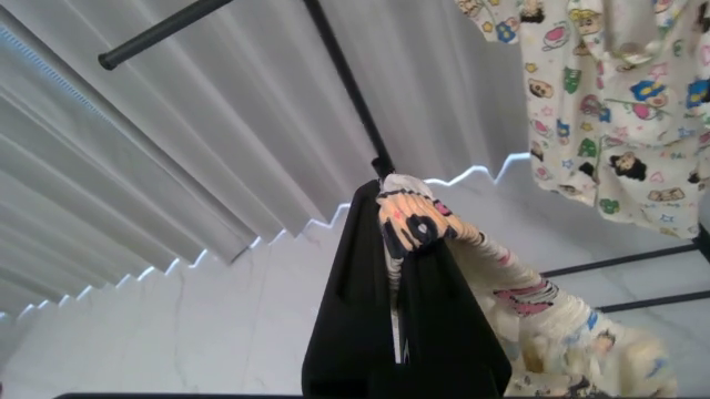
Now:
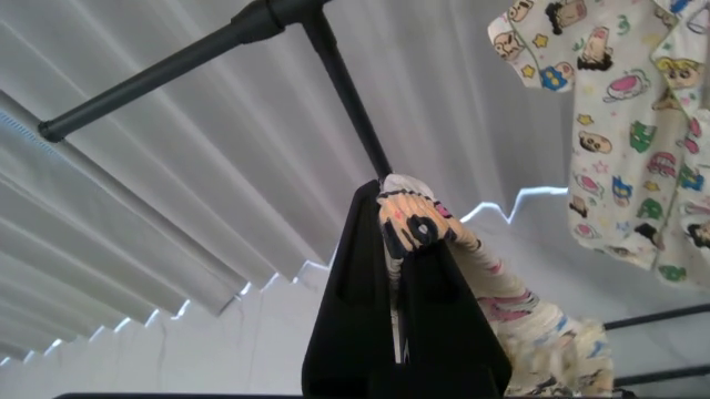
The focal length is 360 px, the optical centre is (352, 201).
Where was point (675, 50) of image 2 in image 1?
[580, 2]
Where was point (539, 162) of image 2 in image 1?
[524, 127]
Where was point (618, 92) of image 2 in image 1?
[552, 42]
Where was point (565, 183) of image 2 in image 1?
hidden
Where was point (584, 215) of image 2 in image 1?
[541, 159]
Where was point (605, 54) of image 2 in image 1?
[537, 9]
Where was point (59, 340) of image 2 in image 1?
[90, 286]
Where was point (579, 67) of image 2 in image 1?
[521, 20]
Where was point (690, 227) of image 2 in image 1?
[611, 158]
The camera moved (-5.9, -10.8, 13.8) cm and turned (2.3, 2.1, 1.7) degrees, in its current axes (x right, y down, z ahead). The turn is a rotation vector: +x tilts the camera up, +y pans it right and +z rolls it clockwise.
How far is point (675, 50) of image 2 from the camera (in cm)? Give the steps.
In image 1: (580, 2)
Lens distortion: small
Without the rotation = (580, 2) rotated by (-2.3, -2.1, -1.7) degrees = (552, 18)
Shift in x = 552 - 675 = -123 px
Pixels from centre = 552 - 352 = 200 px
Depth = (focal length · move right - pixels from centre · move ahead) / shift = (360 · (-5.9) - 200 · 13.8) / (-123) = (-2124 - 2760) / (-123) = -4884 / (-123) = 39.7 cm
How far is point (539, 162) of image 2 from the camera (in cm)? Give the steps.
In image 1: (524, 127)
Lens distortion: small
Without the rotation = (524, 127) rotated by (-2.3, -2.1, -1.7) degrees = (505, 138)
Shift in x = 505 - 539 = -34 px
Pixels from centre = 505 - 352 = 153 px
Depth = (focal length · move right - pixels from centre · move ahead) / shift = (360 · (-5.9) - 153 · 13.8) / (-34) = (-2124 - 2111.4) / (-34) = -4235.4 / (-34) = 124.6 cm
